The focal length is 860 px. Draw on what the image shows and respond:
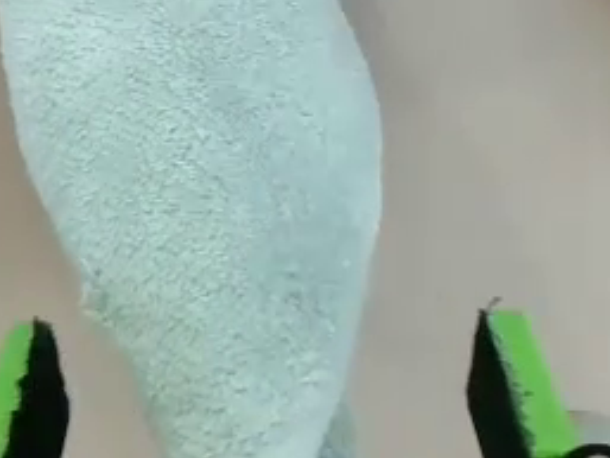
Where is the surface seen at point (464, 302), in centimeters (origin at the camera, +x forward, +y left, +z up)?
(32.7, -6.1, -2.9)

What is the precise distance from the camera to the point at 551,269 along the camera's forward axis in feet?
1.071

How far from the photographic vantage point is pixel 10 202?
11.60 inches

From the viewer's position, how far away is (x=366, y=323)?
12.86 inches

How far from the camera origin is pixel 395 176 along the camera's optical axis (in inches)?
12.03

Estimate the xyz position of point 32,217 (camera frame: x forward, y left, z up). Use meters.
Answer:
(0.297, 0.097, 0.003)

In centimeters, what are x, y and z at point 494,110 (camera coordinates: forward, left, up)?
(30.1, -6.8, 4.1)

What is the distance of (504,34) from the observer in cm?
29.1

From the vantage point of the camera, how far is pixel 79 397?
0.326m

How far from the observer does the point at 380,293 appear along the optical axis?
322 millimetres

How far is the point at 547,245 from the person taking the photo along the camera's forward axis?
1.058 ft

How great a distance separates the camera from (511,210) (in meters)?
0.315
